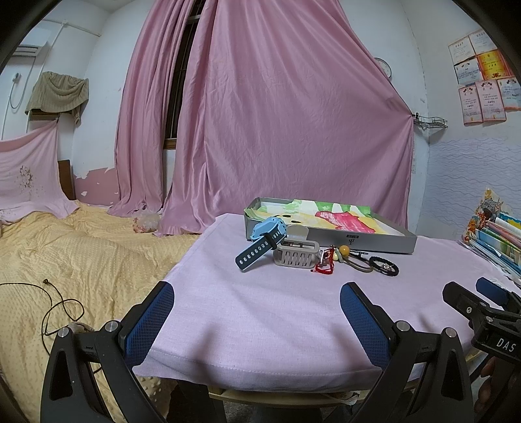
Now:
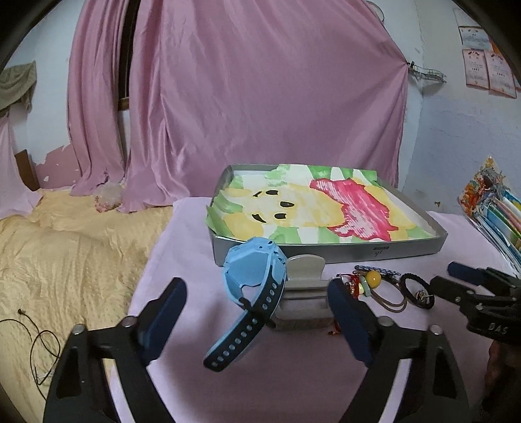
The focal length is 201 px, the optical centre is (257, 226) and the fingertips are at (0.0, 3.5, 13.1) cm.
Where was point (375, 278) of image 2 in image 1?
[345, 249]
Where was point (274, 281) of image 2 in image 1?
[278, 231]
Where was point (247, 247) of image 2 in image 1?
[265, 221]
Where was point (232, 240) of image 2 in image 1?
[257, 220]
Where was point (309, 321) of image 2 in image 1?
[297, 254]
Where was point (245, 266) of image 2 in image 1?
[264, 230]
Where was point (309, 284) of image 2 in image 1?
[299, 240]
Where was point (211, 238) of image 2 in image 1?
[246, 220]
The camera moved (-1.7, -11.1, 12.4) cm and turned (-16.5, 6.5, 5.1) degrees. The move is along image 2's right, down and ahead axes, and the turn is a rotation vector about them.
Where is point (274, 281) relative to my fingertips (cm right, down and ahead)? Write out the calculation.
Match in image 1: (278, 231)
Lens distortion: small
With the camera's turn undone = (278, 231) rotated by (16.5, -6.5, -5.1) degrees = (253, 171)
Parallax in y = 171 − 281 = -110 px
Pixels from centre = 171 − 226 = -55 px
Depth = (focal length × move down − pixels from centre × move ahead) / parallax = (201 × (-11.1) − (-55) × 12.4) / (-110) = (-2231.1 − (-682)) / (-110) = -1549.1 / (-110) = 14.1 cm
Right of the camera = (x − centre x) × depth / focal length = (274 − 257) × 14.1 / 201 = 1.2 cm
Down from the camera = (y − centre y) × depth / focal length = (281 − 226) × 14.1 / 201 = 3.9 cm
Offset = (right, down, depth) − fingertips = (1.2, 3.9, 14.1) − (0.0, 3.5, 13.1) = (1.2, 0.4, 1.0) cm
Between the fingers? maybe
